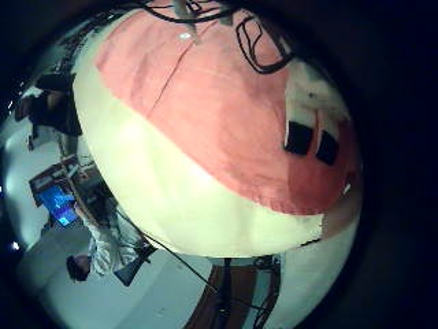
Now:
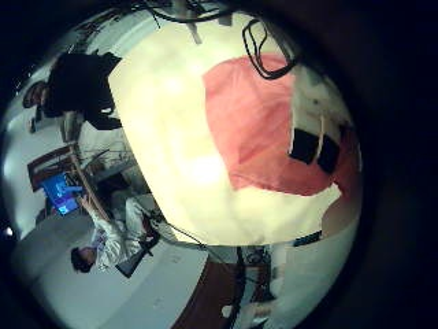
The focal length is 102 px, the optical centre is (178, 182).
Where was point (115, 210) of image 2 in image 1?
[110, 216]
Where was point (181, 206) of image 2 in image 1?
[134, 201]
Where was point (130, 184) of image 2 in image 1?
hidden
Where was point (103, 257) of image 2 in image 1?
[95, 264]
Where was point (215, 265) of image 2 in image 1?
[223, 270]
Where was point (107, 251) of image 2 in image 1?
[97, 258]
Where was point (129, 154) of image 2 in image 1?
hidden
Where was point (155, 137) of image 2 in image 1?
[95, 121]
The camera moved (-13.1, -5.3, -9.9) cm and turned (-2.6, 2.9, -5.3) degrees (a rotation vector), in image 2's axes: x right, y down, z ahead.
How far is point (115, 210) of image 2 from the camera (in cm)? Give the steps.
In image 1: (110, 216)
Lens distortion: too large to triangulate
Depth ≈ 107.6 cm
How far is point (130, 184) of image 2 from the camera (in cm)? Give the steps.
In image 1: hidden, so can't triangulate
Depth ≈ 175.9 cm
